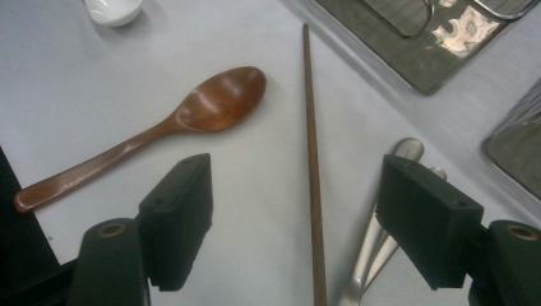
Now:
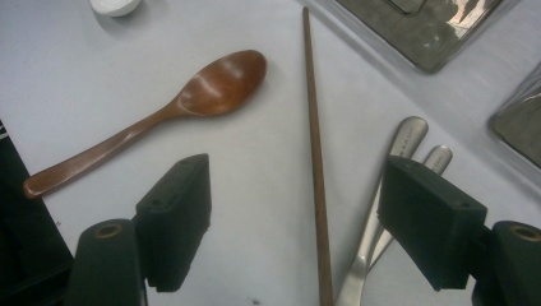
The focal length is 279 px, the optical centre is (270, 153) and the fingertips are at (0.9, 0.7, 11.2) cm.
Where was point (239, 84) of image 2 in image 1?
[237, 101]
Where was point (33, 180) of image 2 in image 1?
[25, 193]
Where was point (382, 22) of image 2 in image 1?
[380, 42]
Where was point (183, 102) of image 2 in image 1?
[181, 117]
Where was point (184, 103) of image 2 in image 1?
[182, 119]
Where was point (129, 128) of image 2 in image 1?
[126, 142]
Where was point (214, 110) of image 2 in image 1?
[213, 126]
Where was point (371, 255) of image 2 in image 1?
[367, 275]
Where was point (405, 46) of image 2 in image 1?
[402, 67]
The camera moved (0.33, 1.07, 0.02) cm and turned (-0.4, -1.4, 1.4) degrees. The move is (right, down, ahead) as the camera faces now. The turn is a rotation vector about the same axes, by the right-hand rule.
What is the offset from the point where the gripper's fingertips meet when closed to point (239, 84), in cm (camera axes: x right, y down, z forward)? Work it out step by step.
In image 1: (237, 101)
Lens distortion: small
With the camera's turn undone = (237, 101) rotated by (0.4, 1.4, -1.4) degrees = (243, 100)
Parallax in y = 100 - 84 = 16 px
Pixels from centre = 100 - 153 = -53 px
Depth = (focal length * move down - pixels from centre * move ahead) / parallax = (279 * 1.07 - (-53) * 0.02) / 16 = (298.53 - (-1.06)) / 16 = 299.59 / 16 = 18.7 cm
Right of the camera = (x - centre x) * depth / focal length = (239 - 270) * 18.7 / 279 = -2.1 cm
Down from the camera = (y - centre y) * depth / focal length = (84 - 153) * 18.7 / 279 = -4.6 cm
From the fingertips = (right, down, depth) - fingertips = (-2.1, -4.6, 18.7) - (0.9, 0.7, 11.2) = (-3.0, -5.3, 7.5) cm
Between the fingers? no
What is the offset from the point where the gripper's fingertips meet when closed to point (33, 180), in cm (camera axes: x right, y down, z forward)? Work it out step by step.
In image 1: (25, 193)
Lens distortion: small
With the camera's turn undone = (25, 193) rotated by (0.4, 1.4, -1.4) degrees = (38, 196)
Parallax in y = 196 - 180 = 16 px
Pixels from centre = 196 - 153 = 43 px
Depth = (focal length * move down - pixels from centre * move ahead) / parallax = (279 * 1.07 - 43 * 0.02) / 16 = (298.53 - 0.86) / 16 = 297.67 / 16 = 18.6 cm
Right of the camera ≈ -16.0 cm
Down from the camera ≈ 1.8 cm
From the fingertips = (right, down, depth) - fingertips = (-16.0, 1.8, 18.6) - (0.9, 0.7, 11.2) = (-16.9, 1.1, 7.4) cm
Between the fingers? no
